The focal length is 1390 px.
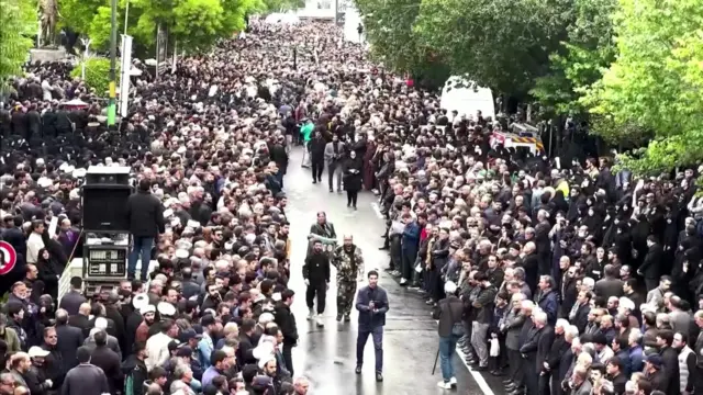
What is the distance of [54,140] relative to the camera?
27.9 m

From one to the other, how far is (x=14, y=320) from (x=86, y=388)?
7.13 ft

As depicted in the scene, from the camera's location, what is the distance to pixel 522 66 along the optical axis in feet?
116

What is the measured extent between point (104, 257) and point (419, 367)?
4.39 metres

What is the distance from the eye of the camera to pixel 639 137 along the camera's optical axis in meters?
30.0

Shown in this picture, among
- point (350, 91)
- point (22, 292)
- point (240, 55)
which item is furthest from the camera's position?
point (240, 55)

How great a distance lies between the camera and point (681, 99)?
68.7ft

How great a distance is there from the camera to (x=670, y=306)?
53.4 ft

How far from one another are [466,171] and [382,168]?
108 inches

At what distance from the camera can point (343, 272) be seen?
789 inches

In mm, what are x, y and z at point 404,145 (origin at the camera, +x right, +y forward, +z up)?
(1241, 32500, 1216)

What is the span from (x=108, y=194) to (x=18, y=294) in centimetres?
328

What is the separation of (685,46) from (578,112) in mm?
12165

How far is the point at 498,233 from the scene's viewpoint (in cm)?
2208

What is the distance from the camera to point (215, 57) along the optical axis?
6838 cm

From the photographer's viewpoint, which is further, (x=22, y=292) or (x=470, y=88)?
(x=470, y=88)

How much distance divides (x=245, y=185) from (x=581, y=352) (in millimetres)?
10666

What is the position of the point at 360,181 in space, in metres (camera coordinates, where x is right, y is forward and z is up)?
(0.20, 30.28, 0.35)

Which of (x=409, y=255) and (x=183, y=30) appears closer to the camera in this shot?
(x=409, y=255)

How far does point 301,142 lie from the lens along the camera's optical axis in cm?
4109

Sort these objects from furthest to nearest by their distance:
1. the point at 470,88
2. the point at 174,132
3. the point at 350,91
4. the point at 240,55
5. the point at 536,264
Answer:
the point at 240,55 → the point at 350,91 → the point at 470,88 → the point at 174,132 → the point at 536,264

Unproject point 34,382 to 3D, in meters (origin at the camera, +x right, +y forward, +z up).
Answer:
(-2.92, 12.84, -1.70)

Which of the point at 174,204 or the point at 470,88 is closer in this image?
the point at 174,204
